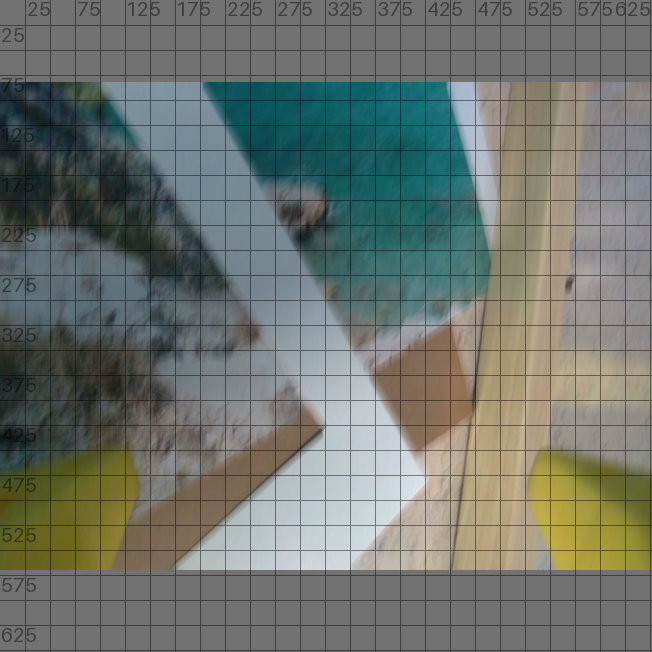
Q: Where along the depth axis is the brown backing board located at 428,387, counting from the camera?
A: 6.4 inches.
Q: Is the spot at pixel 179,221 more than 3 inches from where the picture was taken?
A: Yep.
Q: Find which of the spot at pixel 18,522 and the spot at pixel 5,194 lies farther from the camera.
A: The spot at pixel 5,194.
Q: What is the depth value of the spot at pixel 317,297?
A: 5.3 inches.
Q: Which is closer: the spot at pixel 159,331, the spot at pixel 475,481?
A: The spot at pixel 159,331.
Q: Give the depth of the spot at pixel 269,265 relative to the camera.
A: 5.0 inches.
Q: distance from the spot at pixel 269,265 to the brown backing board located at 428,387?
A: 3.3 inches.
